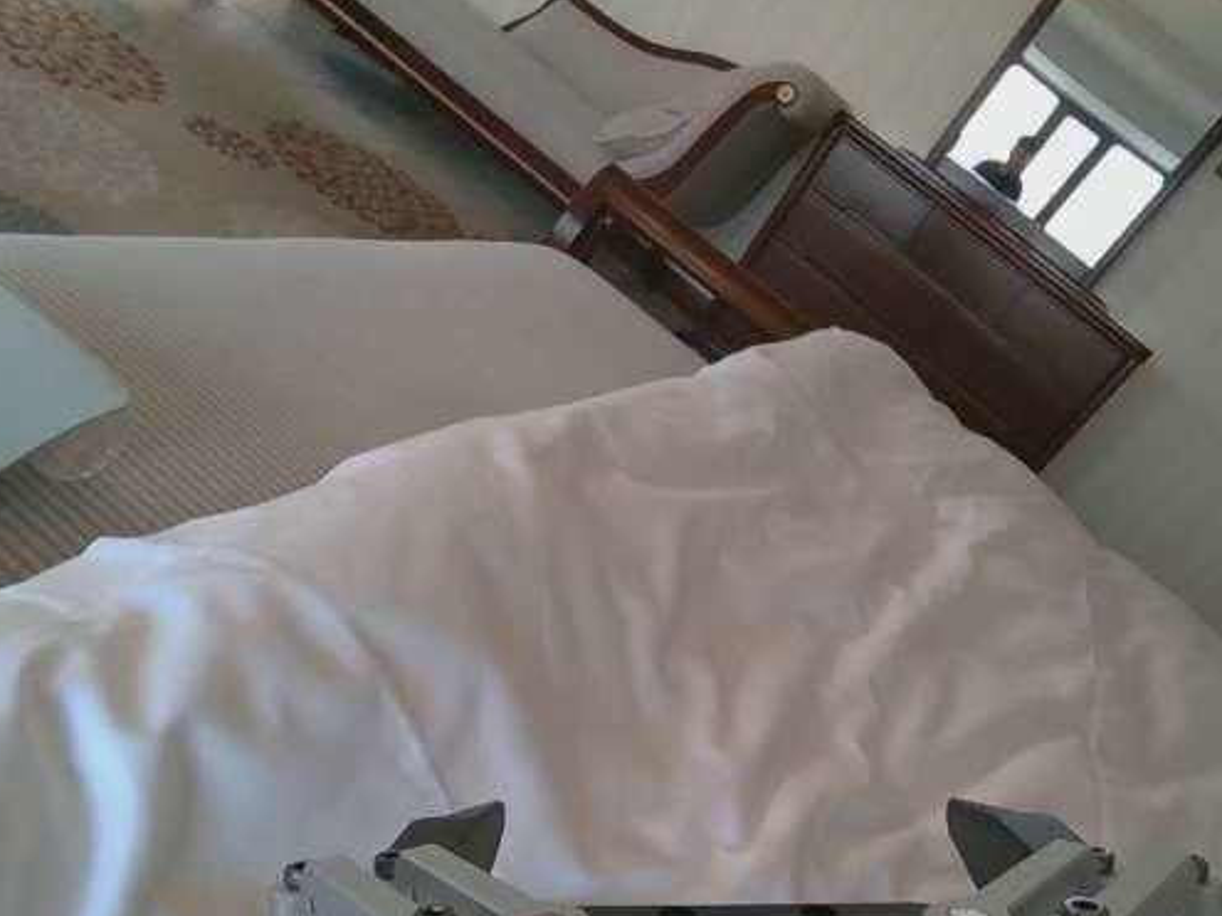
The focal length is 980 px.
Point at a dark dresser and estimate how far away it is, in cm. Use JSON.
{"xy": [877, 250], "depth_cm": 291.9}
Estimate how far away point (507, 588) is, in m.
0.420
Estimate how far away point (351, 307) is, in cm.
101.1
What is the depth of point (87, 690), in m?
0.267
